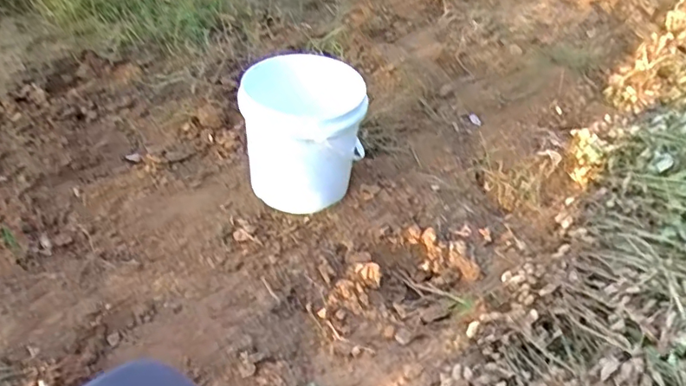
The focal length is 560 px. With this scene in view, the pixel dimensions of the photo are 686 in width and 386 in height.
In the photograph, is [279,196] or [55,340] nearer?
[55,340]

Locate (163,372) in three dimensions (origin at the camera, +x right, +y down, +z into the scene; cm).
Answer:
(-13.8, 13.8, 42.9)

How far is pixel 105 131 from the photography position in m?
1.32

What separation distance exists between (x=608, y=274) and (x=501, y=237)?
0.751 ft

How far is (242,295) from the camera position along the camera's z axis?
1.01 meters

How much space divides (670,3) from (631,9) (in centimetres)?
14.0

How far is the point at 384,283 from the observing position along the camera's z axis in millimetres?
1059

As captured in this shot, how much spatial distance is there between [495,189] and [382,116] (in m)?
0.37

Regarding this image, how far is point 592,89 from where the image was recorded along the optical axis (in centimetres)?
170.7

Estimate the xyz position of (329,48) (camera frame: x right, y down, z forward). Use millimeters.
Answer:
(-41, -440, 1697)

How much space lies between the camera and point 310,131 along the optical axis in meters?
1.04

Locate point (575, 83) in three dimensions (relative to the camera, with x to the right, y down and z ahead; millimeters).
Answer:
(708, -334, 1703)

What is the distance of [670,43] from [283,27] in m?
1.23

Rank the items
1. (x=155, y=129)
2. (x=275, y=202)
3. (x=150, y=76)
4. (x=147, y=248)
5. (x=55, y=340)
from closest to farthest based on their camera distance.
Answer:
(x=55, y=340)
(x=147, y=248)
(x=275, y=202)
(x=155, y=129)
(x=150, y=76)

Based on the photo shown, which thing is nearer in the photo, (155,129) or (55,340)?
(55,340)

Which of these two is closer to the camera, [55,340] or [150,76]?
[55,340]

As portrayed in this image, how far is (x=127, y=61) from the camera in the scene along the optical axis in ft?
4.80

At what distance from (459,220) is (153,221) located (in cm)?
63.1

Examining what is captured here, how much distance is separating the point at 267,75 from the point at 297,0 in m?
1.18

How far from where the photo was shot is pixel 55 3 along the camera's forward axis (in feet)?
4.70

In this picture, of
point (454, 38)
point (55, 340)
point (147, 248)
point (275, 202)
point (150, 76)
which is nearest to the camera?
point (55, 340)

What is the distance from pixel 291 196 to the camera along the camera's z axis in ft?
3.76

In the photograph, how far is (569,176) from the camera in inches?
53.26
